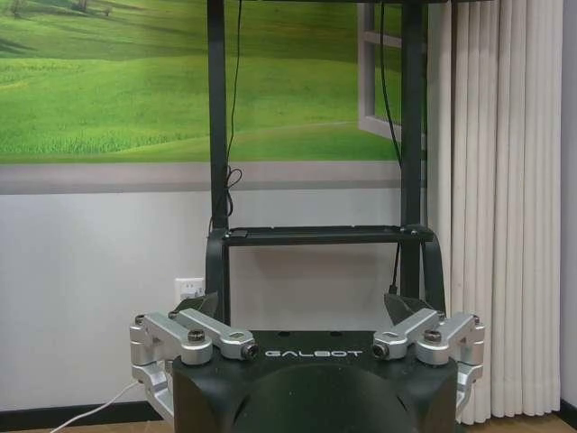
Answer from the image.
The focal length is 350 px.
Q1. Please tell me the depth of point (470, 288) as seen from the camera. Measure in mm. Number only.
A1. 989

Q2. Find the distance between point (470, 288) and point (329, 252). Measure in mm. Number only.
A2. 410

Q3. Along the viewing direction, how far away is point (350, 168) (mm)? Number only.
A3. 1087

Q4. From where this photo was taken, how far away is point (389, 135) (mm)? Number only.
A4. 1094

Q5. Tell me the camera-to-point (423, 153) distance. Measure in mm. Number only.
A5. 1103

